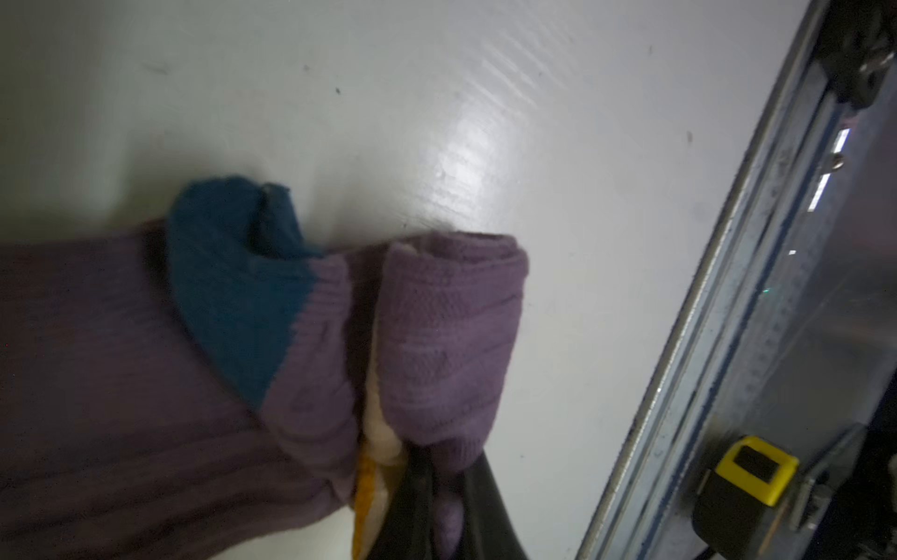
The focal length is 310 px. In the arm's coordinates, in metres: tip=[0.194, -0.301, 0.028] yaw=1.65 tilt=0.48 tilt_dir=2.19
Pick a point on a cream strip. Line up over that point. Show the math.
Cream strip: pixel (381, 430)
Going straight down, the gripper lands at: (422, 419)
Error right in the picture ≈ -0.019 m
Error up in the picture ≈ 0.017 m, ignoring height (the point only appears below the landing spot because of the viewpoint)
Picture right, in the arm's axes = (cos(yaw), sin(yaw)) = (cos(1.65), sin(1.65)) = (-0.079, 0.997)
Picture up, in the arm's axes = (-sin(yaw), cos(yaw)) = (-0.997, -0.079)
Move = error right × picture right + error up × picture up = -0.019 × (-0.079, 0.997) + 0.017 × (-0.997, -0.079) = (-0.015, -0.020) m
Goal = tip + move = (0.194, -0.301) + (-0.015, -0.020) = (0.179, -0.321) m
Distance to move = √((-0.015)² + (-0.020)²) = 0.025 m
Lined up to begin with (within 0.02 m)? 0.025 ≥ 0.02, so no
